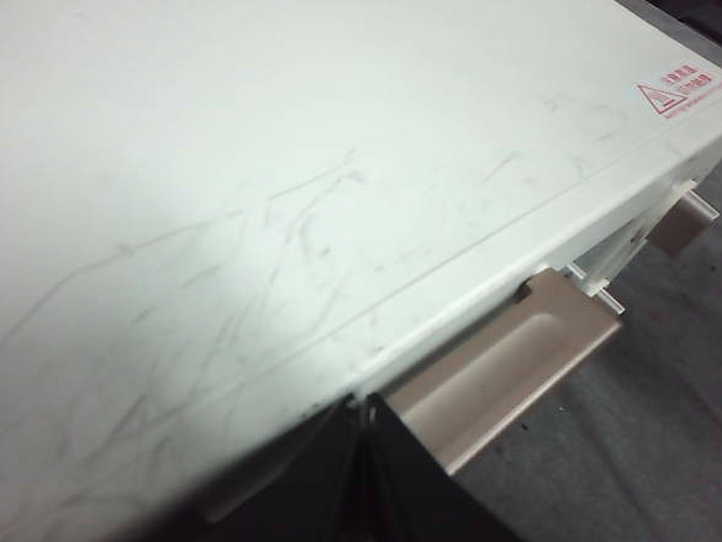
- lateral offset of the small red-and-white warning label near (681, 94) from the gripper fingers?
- Right 125 mm.
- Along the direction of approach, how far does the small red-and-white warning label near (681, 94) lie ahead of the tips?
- 129 mm.
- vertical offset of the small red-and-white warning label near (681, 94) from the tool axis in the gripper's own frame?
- Up 61 mm.
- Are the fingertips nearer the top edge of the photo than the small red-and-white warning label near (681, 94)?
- No.
